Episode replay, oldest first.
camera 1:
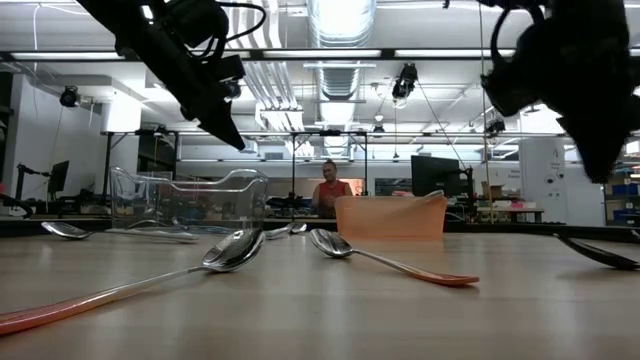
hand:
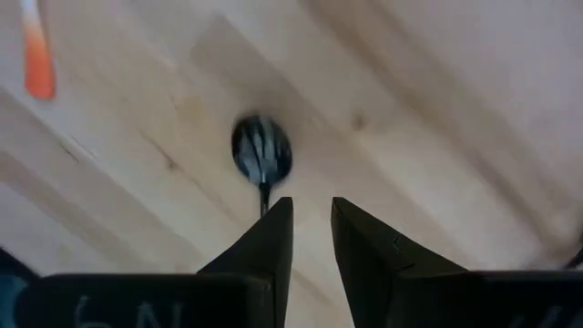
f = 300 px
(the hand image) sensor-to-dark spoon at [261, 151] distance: 16.0 cm.
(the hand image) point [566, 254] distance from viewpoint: 16.2 cm.
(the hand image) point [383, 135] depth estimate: 15.6 cm.
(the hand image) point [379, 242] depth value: 7.2 cm.
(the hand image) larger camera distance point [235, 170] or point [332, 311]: Point [332, 311].
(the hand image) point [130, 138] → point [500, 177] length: 21.5 cm.
